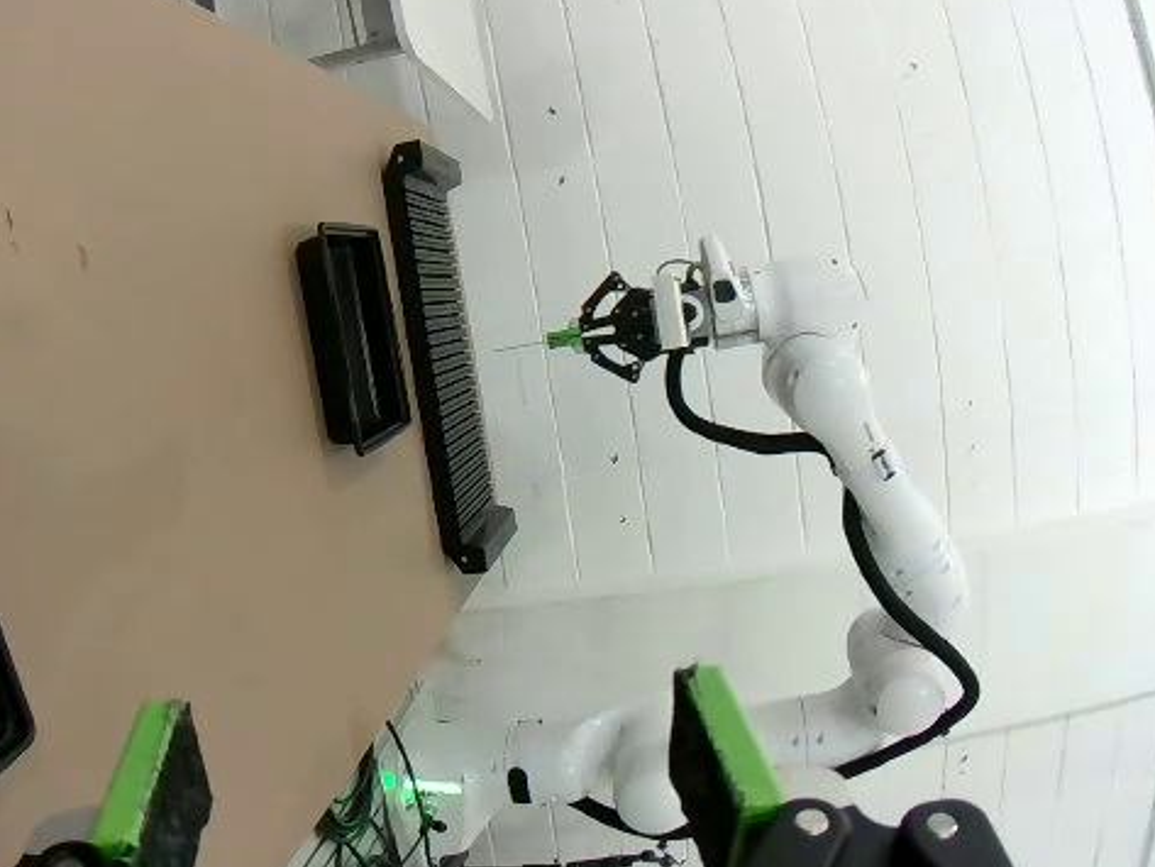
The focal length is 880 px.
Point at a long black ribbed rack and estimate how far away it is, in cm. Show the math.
Location: (477, 526)
Edges: (415, 143), (483, 570)
Span in the image = sqrt((483 - 415)^2 + (570 - 143)^2) = 432 px
Physical span ≈ 47.1 cm
Distance = focal length * physical span / span in the image = 880 * 47.1 / 432 = 95.9 cm
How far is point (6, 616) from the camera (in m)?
0.34
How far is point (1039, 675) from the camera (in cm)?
187.0
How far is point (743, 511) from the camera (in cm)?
206.7
